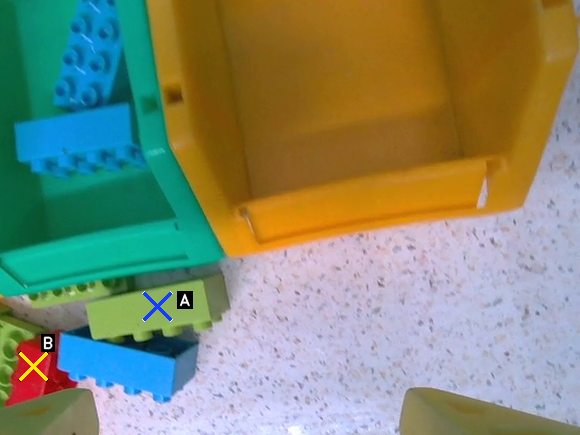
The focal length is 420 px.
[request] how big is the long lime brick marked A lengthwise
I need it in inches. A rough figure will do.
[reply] 3
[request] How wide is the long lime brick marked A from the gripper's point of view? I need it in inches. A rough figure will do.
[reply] 1
